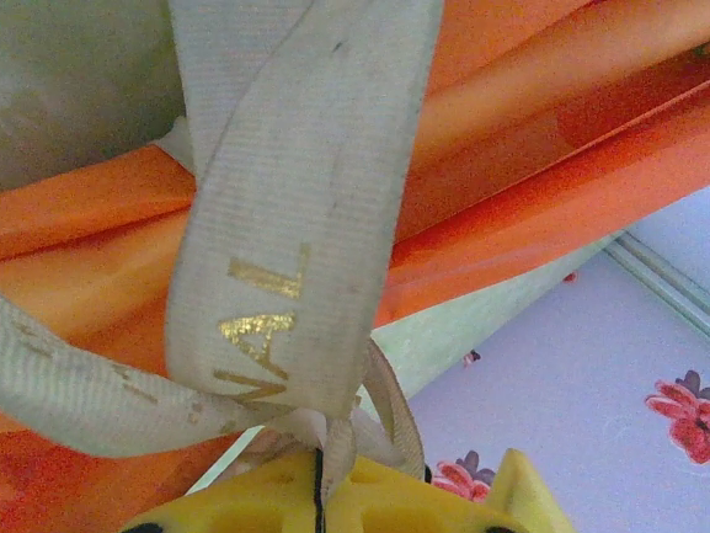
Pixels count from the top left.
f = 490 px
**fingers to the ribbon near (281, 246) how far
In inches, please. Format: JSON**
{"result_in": 1.9}

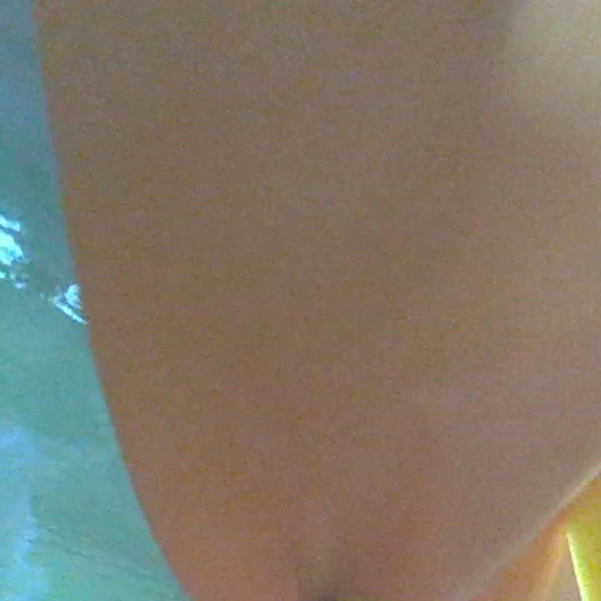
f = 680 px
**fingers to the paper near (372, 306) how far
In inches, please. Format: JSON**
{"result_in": 1.8}

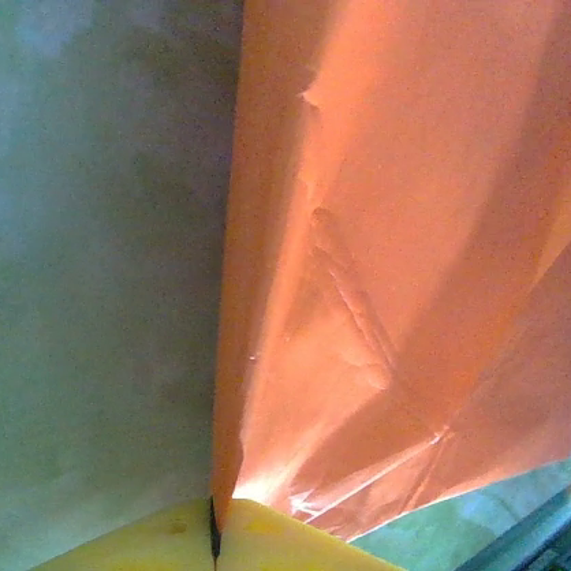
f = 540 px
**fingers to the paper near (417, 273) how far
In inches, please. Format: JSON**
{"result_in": 3.3}

